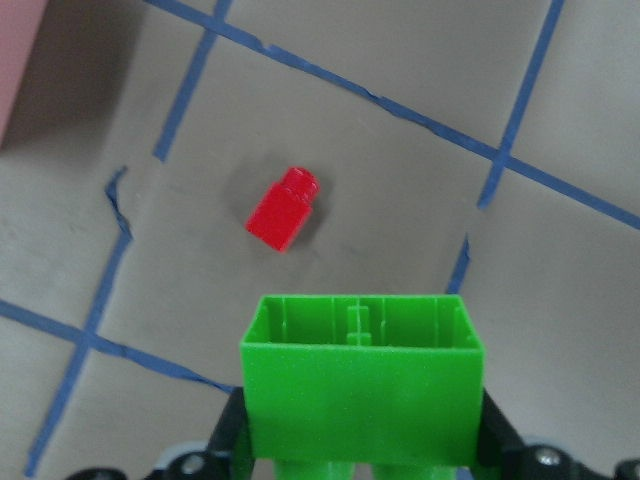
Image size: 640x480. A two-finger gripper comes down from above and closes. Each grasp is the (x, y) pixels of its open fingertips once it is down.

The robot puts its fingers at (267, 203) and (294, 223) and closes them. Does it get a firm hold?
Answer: No

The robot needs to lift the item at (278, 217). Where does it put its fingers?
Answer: [[254, 186], [316, 227]]

